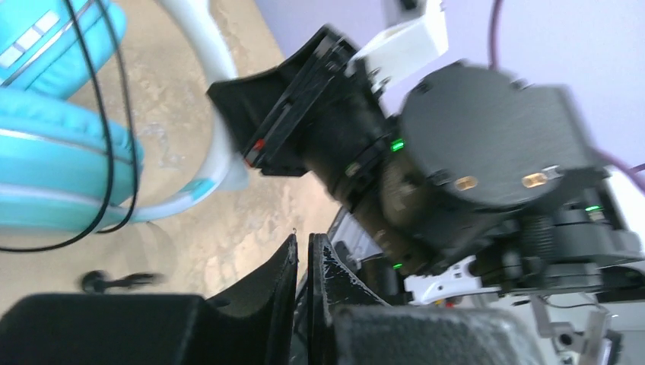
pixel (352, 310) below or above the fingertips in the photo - below
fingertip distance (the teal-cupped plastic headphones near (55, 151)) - 11.0cm
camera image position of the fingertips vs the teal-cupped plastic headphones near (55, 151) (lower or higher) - lower
